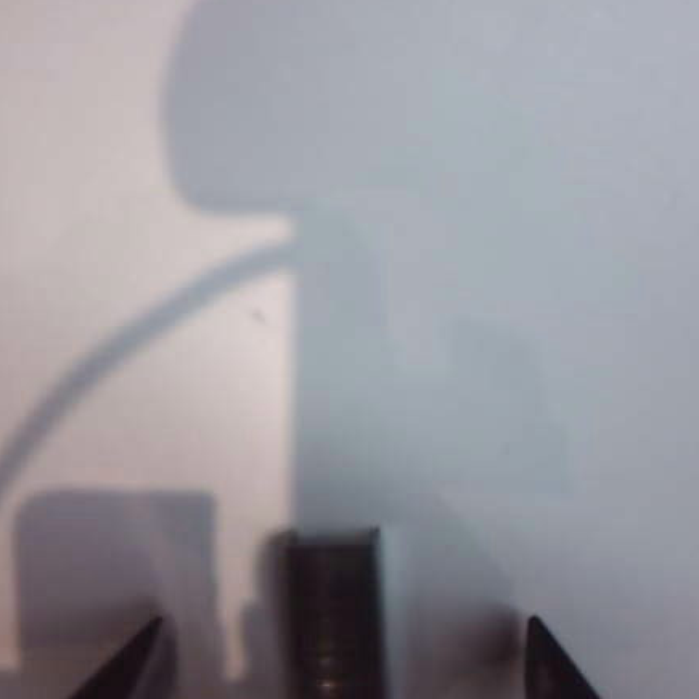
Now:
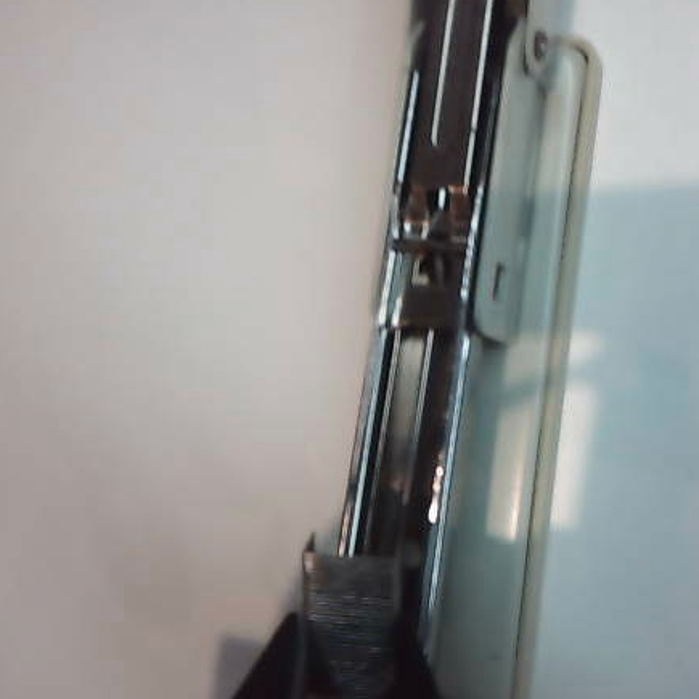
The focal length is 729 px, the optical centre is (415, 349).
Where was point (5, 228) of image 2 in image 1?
out of view
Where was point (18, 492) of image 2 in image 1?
out of view
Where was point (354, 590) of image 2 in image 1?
moved
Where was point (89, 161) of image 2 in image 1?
out of view
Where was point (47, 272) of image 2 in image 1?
out of view
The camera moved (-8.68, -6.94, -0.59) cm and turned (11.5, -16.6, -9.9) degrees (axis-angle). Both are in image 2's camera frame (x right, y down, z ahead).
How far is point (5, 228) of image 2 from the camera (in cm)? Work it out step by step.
In image 1: out of view, so can't triangulate
Depth ~ 19.3 cm
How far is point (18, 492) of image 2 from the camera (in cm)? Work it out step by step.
In image 1: out of view, so can't triangulate
Depth ~ 18.4 cm
